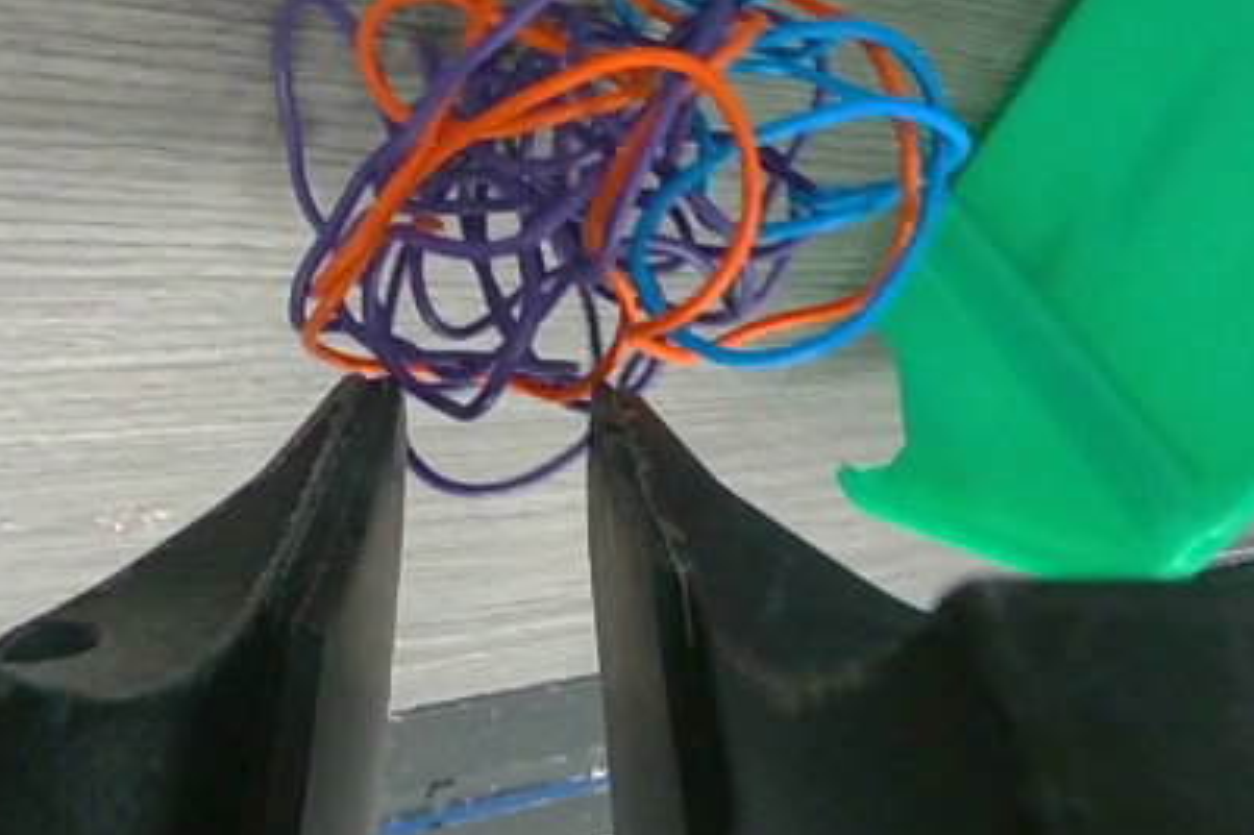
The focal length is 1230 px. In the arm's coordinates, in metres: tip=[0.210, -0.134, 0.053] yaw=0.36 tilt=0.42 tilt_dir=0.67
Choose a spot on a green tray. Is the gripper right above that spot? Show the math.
Green tray: at (1205, 217)
Where the gripper would land: (483, 389)
Offset right in the picture: about 0.111 m
Offset up in the picture: about -0.002 m
Picture right, in the arm's axes = (cos(yaw), sin(yaw)) = (cos(0.36), sin(0.36)) = (0.936, 0.352)
Picture up, in the arm's axes = (-sin(yaw), cos(yaw)) = (-0.352, 0.936)
Move = offset right * picture right + offset up * picture up = 0.111 * (0.936, 0.352) + (-0.002) * (-0.352, 0.936) = (0.105, 0.037) m
Goal = tip + move = (0.210, -0.134) + (0.105, 0.037) = (0.315, -0.097) m
Distance to move = sqrt(0.105^2 + 0.037^2) = 0.111 m
Lined up (within 0.02 m)? 0.111 >= 0.02, so no
